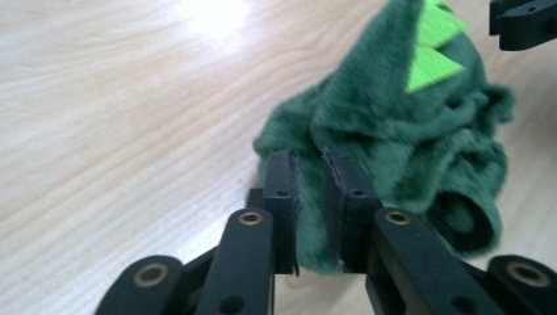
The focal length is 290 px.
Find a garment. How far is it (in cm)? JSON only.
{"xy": [396, 131], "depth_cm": 13.8}
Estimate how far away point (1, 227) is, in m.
0.157
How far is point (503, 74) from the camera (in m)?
0.261
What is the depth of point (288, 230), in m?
0.073
